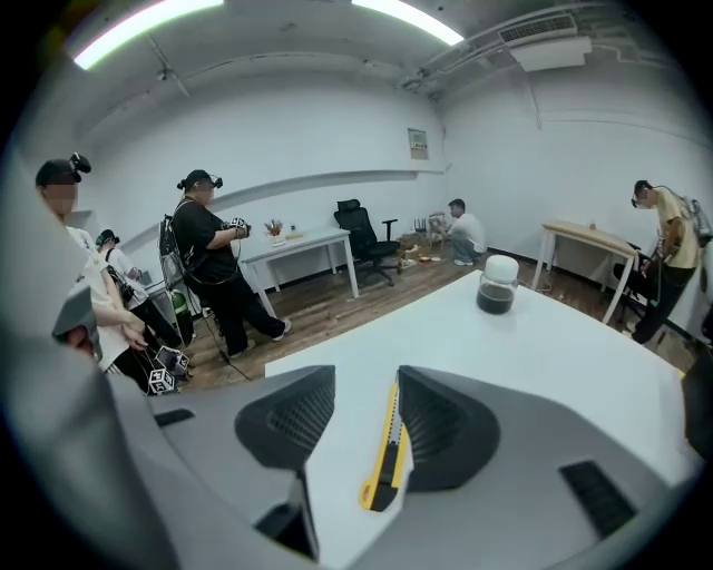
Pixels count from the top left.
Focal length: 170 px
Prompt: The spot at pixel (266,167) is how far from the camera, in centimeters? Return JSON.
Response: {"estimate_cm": 161.6}

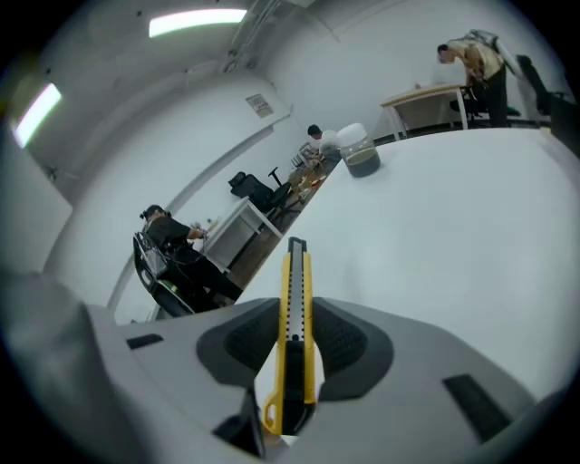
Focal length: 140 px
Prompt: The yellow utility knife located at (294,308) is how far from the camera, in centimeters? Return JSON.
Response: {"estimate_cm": 9.5}

